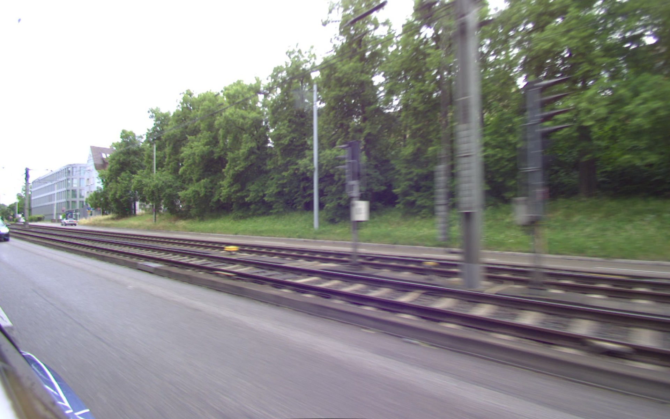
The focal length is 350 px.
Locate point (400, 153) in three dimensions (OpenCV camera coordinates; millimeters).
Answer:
(4839, -3631, 23871)

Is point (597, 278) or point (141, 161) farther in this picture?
point (141, 161)

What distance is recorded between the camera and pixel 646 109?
1425 centimetres

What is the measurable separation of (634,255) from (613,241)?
113cm

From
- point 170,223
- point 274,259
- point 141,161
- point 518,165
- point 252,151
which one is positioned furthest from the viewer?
point 141,161

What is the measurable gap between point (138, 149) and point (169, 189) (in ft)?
76.1

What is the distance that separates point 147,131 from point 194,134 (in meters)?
8.47

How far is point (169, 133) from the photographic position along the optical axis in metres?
43.5

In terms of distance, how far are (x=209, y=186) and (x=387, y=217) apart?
72.5 feet

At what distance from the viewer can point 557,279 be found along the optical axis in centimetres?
814

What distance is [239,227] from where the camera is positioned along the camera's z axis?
32.1 m

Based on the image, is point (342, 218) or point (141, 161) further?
point (141, 161)

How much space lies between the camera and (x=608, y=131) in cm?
2516

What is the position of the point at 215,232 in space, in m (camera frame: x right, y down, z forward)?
(-10.79, 2.17, 32.75)

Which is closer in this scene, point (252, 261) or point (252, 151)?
point (252, 261)

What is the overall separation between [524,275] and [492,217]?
39.2ft

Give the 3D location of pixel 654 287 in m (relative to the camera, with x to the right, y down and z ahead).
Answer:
(6.57, 1.55, 7.04)

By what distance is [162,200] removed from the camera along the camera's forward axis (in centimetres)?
4861

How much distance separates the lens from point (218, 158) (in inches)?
1624

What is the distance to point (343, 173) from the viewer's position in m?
24.3

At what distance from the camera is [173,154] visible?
45.9 m

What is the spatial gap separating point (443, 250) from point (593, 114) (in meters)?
8.71

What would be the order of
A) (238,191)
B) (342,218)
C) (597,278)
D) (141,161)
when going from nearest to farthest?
(597,278)
(342,218)
(238,191)
(141,161)
